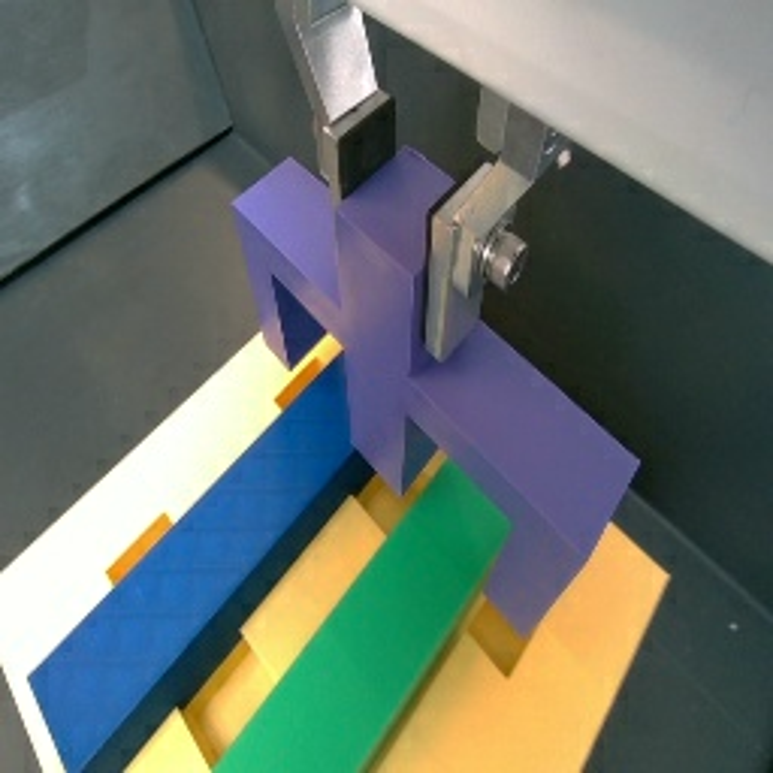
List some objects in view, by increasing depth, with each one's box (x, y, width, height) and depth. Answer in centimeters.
green block: [214, 462, 296, 311]; 17.6 cm
blue block: [30, 359, 341, 411]; 17.9 cm

